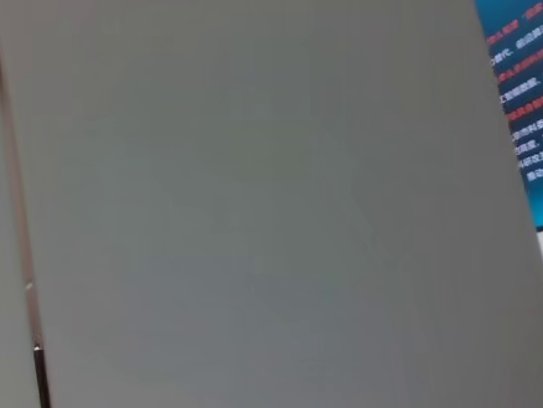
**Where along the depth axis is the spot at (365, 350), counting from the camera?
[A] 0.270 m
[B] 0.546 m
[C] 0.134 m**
B

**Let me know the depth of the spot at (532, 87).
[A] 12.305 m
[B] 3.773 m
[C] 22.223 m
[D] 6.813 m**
D

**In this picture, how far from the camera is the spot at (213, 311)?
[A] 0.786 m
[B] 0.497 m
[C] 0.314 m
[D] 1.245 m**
B

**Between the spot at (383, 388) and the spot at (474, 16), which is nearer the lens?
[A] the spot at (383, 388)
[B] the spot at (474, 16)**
A

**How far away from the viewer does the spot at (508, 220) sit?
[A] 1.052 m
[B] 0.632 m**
B

